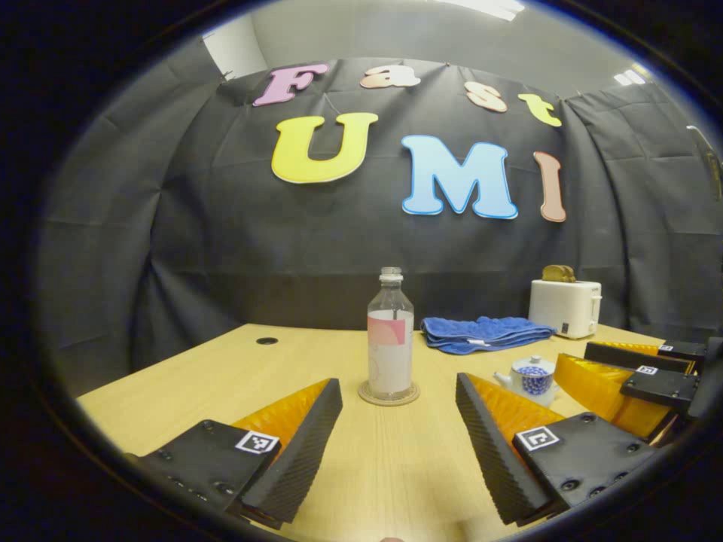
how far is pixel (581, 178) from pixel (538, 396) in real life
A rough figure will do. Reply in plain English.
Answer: approx 108 cm
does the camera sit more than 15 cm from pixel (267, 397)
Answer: yes
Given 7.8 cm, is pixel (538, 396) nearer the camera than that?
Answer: no
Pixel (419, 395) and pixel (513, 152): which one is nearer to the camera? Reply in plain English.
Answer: Pixel (419, 395), it seems.
